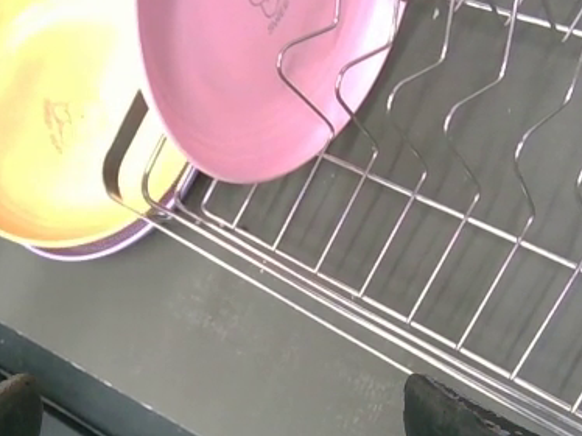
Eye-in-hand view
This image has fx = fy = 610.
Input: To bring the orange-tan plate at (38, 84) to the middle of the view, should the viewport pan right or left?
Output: Left
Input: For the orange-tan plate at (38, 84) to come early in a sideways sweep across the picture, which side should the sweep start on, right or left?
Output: Left
